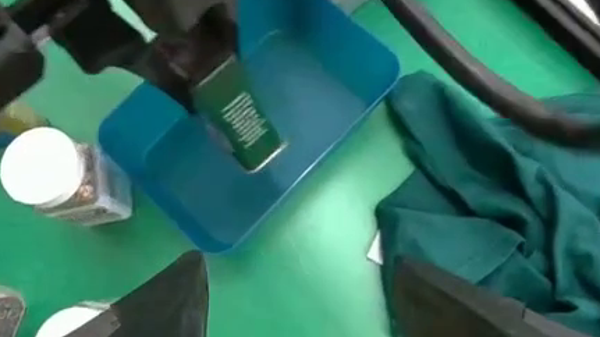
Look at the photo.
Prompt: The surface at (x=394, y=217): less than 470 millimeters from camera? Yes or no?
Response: yes

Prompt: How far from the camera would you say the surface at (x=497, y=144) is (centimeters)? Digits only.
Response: 32

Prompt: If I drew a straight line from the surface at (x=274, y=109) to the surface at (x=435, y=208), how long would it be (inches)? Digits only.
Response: 6

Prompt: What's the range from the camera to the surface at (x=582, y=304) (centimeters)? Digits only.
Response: 29

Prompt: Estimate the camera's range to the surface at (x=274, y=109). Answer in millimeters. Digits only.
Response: 372

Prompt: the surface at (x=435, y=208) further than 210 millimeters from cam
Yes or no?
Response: yes

